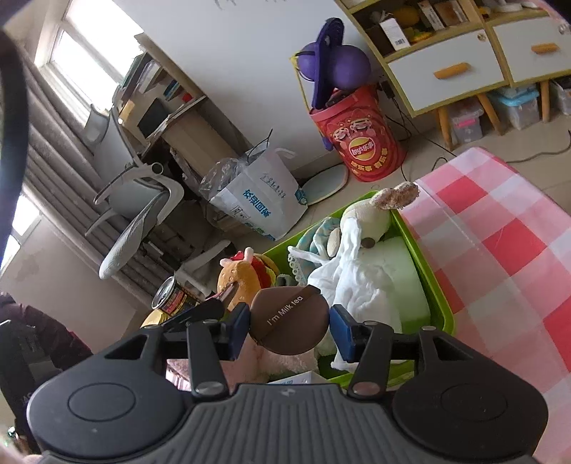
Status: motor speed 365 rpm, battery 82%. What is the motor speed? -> The motor speed is 365 rpm.
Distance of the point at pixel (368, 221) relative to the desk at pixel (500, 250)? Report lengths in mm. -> 145
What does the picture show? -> A black gripper holds a brown, rounded object over a green bin of soft toys and other items, in a tilted view of a furnished room.
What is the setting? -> It is an indoor room with a pink-and-white checked surface, shelves and windows.
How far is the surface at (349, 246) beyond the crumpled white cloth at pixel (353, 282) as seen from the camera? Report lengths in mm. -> 59
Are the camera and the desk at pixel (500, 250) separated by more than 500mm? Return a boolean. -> False
